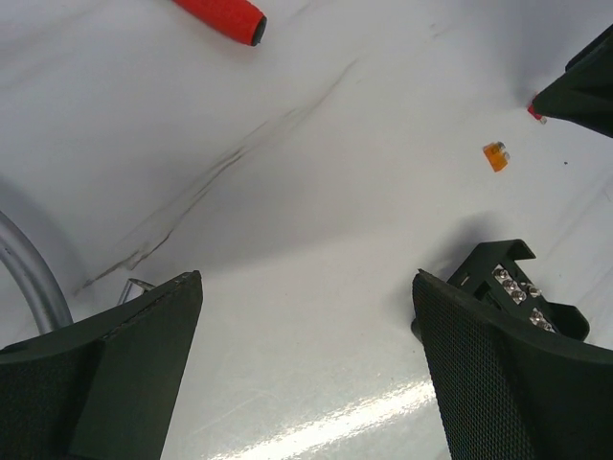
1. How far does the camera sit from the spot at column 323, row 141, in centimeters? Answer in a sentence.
The spot at column 323, row 141 appears at a camera distance of 24.4 cm.
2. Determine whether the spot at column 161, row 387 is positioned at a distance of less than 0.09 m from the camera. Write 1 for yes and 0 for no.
0
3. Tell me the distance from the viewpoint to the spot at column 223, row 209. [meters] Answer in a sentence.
The camera sees the spot at column 223, row 209 at a depth of 0.224 m.
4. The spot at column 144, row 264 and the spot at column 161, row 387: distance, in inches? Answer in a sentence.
The spot at column 161, row 387 lies at a distance from the spot at column 144, row 264 of about 4.4 in.
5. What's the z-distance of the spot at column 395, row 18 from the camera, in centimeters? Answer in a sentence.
The camera sees the spot at column 395, row 18 at a depth of 26.7 cm.
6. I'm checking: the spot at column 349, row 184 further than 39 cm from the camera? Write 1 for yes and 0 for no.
0
